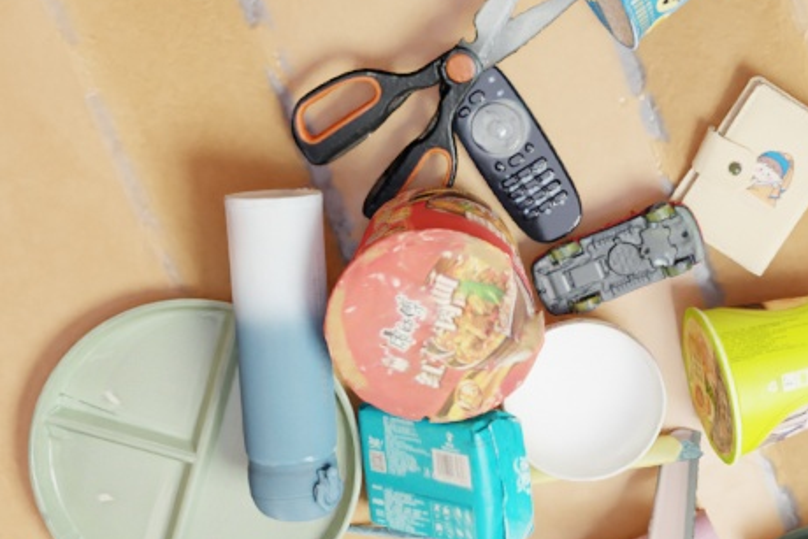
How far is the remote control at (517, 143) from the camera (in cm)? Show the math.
Edge pixels: (469, 87), (569, 234)
Physical size across the line of sight ~ 12.1 cm
Size in pixels = sqrt((569 - 469)**2 + (234 - 87)**2) = 178 px
Focal length ~ 1610 px
Depth = focal length * physical size / size in pixels = 1610 * 12.1 / 178 = 109.4 cm
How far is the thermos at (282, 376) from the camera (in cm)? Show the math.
Edge pixels: (272, 190), (297, 523)
Physical size across the line of sight ~ 22.2 cm
Size in pixels = sqrt((297 - 272)**2 + (523 - 190)**2) = 334 px
Depth = focal length * physical size / size in pixels = 1610 * 22.2 / 334 = 107.0 cm
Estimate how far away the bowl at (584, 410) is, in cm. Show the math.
Edge pixels: (503, 403), (667, 403)
Physical size across the line of sight ~ 11.4 cm
Size in pixels = 667 - 503 = 164 px
Depth = focal length * physical size / size in pixels = 1610 * 11.4 / 164 = 111.9 cm
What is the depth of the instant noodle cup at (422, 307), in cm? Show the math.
Edge pixels: (434, 190), (434, 422)
Physical size across the line of sight ~ 15.3 cm
Size in pixels = 422 - 190 = 232 px
Depth = focal length * physical size / size in pixels = 1610 * 15.3 / 232 = 106.2 cm
